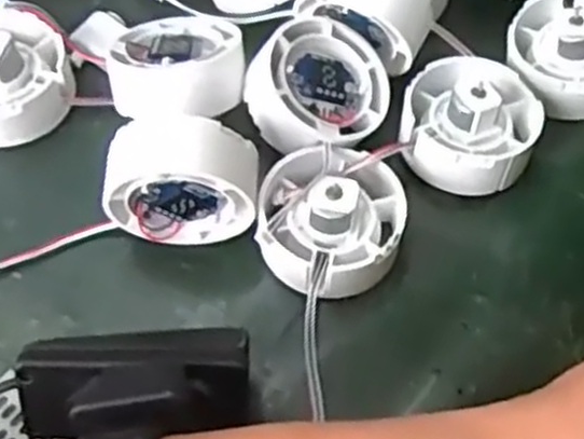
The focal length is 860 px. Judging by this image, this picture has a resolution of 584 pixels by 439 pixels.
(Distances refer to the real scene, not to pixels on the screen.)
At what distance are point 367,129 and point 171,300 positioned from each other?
0.330 ft

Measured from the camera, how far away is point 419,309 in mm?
318

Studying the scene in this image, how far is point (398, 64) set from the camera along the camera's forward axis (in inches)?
14.10

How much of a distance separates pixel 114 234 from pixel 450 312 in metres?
0.131

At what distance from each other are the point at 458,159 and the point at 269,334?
9.7cm

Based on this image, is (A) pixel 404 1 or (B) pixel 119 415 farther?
(A) pixel 404 1

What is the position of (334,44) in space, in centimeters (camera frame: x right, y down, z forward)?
(1.7, -7.1, 34.8)

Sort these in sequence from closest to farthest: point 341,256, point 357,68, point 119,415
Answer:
point 119,415, point 341,256, point 357,68

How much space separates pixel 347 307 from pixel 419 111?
0.086 metres

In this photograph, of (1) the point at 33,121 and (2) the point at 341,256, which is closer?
(2) the point at 341,256

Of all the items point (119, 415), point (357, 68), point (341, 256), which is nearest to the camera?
point (119, 415)

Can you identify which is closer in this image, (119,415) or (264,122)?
(119,415)

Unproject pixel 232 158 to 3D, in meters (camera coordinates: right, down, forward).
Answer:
(-0.021, -0.022, 0.307)

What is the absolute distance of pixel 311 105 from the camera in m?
0.334

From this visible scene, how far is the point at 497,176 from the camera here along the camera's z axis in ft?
1.090

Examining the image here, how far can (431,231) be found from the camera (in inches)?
13.34

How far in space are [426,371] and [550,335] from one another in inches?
1.84

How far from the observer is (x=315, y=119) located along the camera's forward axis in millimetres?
330

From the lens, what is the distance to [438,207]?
34.6cm

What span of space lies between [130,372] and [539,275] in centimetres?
15.2

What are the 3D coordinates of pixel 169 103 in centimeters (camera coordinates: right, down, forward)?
(-4.5, -4.3, 31.9)

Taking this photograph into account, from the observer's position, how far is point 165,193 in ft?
1.016

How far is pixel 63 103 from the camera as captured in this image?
1.190 ft
